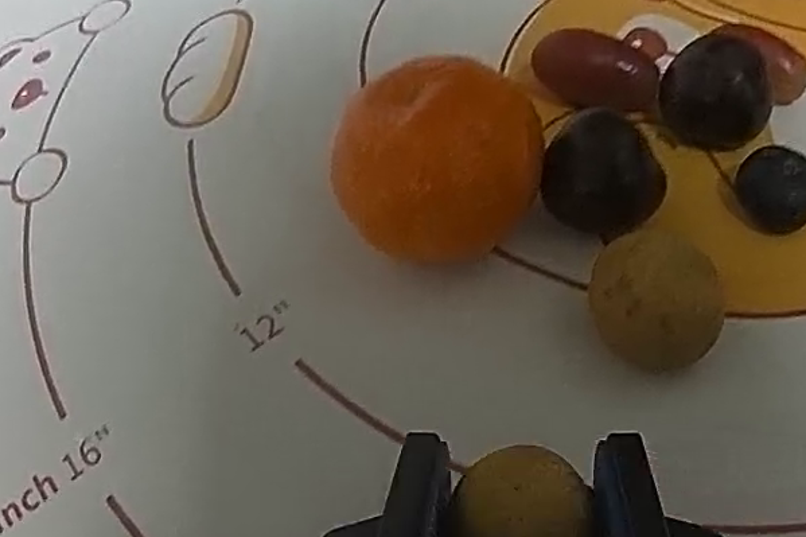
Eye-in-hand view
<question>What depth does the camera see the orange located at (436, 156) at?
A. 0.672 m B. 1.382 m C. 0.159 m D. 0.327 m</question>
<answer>C. 0.159 m</answer>
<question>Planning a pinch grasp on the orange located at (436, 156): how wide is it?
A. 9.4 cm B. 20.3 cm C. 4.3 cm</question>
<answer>C. 4.3 cm</answer>
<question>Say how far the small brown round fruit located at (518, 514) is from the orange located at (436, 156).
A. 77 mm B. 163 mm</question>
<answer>A. 77 mm</answer>
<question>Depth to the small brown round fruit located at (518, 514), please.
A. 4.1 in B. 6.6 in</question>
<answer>A. 4.1 in</answer>
